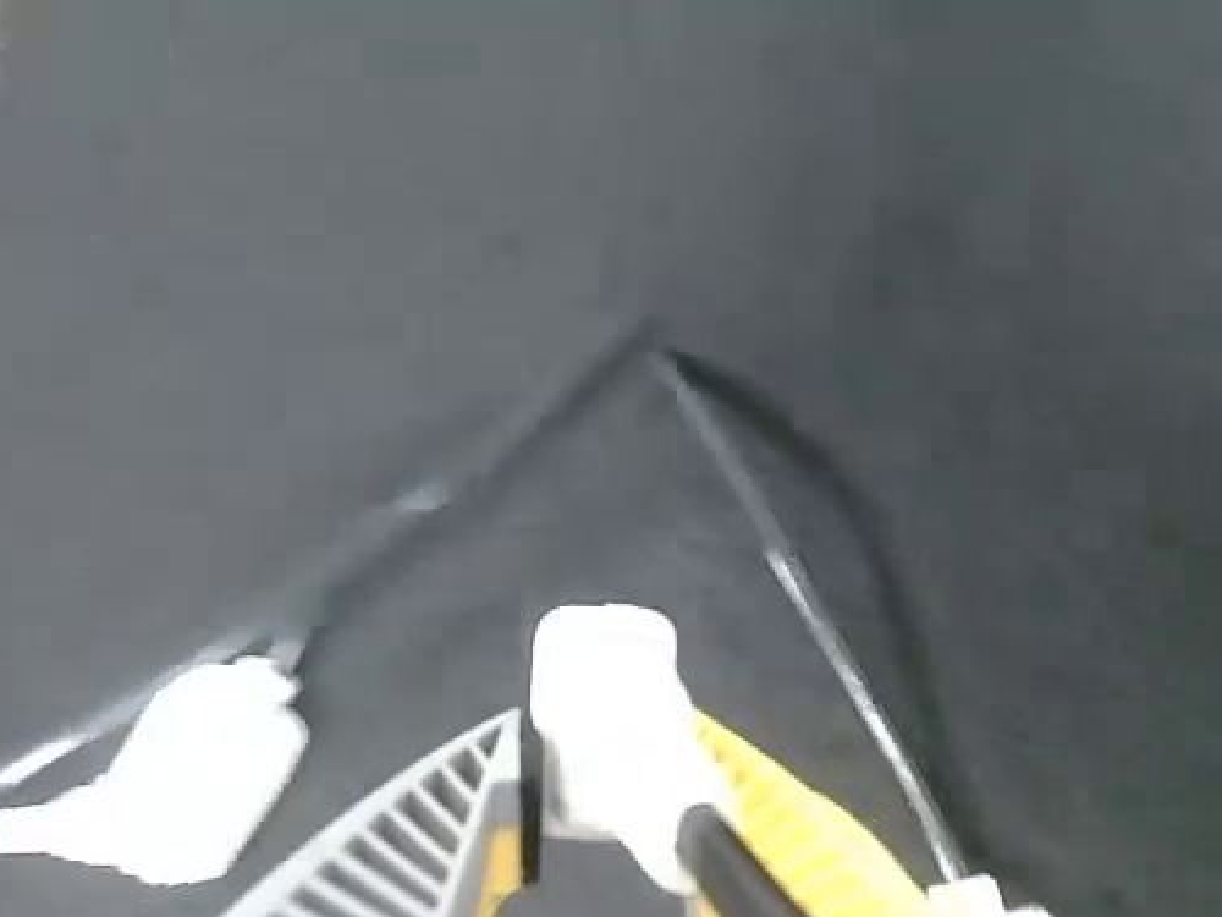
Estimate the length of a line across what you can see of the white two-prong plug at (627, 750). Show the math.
Real size ≈ 1.8 cm
Opposite edges: (548, 762), (701, 740)
Size in pixels = √((701 - 548)² + (762 - 740)²) = 155 px
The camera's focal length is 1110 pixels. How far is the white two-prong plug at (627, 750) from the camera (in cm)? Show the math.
Distance from the camera = focal length × real size / size in pixels = 1110 × 1.8 / 155 = 12.9 cm
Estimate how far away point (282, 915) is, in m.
0.10
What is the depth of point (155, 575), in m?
0.31
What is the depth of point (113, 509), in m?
0.32
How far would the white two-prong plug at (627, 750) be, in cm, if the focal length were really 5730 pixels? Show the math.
Distance from the camera = focal length × real size / size in pixels = 5730 × 1.8 / 155 = 66.5 cm
